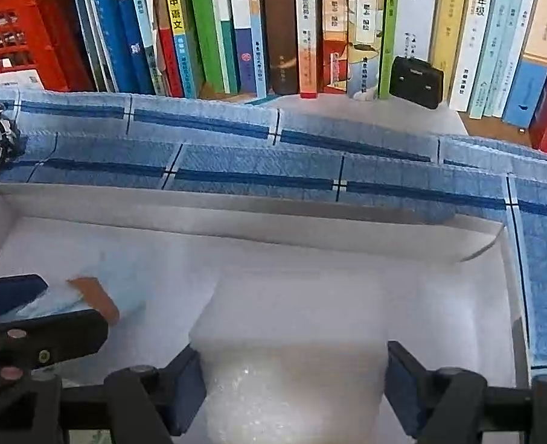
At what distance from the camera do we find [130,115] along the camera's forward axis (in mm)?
311

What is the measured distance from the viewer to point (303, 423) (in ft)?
0.389

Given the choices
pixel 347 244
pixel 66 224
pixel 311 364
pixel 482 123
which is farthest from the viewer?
pixel 482 123

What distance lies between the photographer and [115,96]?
30.6cm

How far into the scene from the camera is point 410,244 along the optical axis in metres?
0.221

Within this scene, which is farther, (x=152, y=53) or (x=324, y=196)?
(x=152, y=53)

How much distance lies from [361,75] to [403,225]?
0.151 metres

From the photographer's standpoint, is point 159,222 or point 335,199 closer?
point 159,222

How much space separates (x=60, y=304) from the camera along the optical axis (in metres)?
0.184

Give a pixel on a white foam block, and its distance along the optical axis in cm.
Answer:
(294,399), 11.7 cm

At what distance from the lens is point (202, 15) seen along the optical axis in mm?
293

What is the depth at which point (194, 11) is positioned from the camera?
0.290 metres

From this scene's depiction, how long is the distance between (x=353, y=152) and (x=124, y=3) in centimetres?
18.8

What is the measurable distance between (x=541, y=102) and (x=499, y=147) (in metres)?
0.053

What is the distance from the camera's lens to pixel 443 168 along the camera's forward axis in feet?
0.899

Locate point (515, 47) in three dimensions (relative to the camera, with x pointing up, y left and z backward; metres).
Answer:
(0.124, -0.167, -0.265)

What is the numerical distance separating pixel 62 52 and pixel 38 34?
0.025 metres

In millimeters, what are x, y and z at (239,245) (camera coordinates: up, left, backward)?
(-12, 18, -238)
